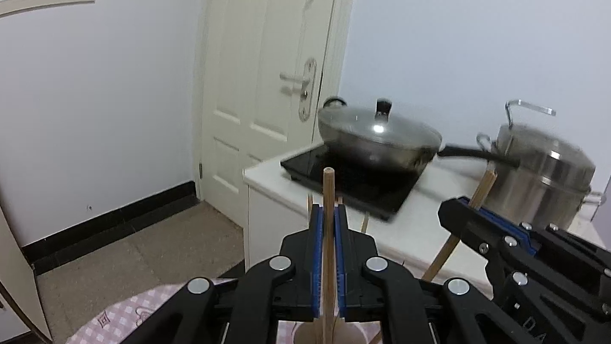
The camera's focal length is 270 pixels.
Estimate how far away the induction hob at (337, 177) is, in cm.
58.2
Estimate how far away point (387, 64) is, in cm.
84.2
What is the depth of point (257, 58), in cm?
113.0
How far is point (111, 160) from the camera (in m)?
1.086
